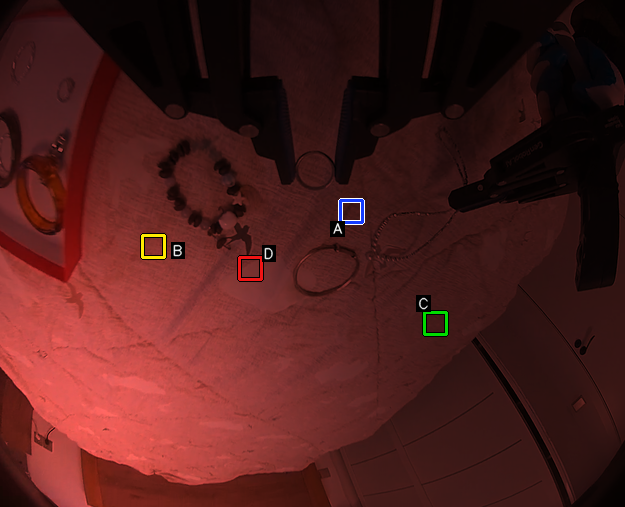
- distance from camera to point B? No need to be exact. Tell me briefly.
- It's 17 cm away.
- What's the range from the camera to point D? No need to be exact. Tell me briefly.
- Roughly 21 cm.
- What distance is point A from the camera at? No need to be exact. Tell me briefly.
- About 21 cm.
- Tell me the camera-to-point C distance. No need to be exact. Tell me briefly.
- I'd say 39 cm.
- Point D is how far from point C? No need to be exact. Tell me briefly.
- My estimate is 34 cm.
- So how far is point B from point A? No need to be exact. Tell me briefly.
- My estimate is 17 cm.
